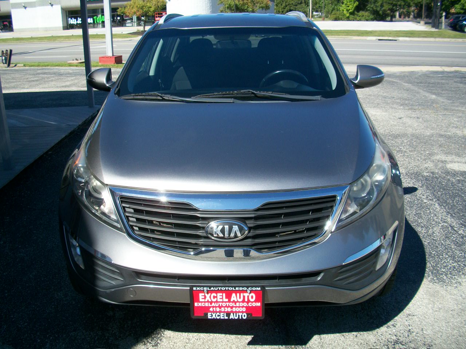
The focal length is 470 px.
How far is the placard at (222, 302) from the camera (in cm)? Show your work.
Endpoints: (190, 302), (264, 302)
Real size ≈ 31.3 cm
Size in the image = 264 - 190 = 74 px
Depth = focal length * real size / size in the image = 470 * 31.3 / 74 = 198.8 cm
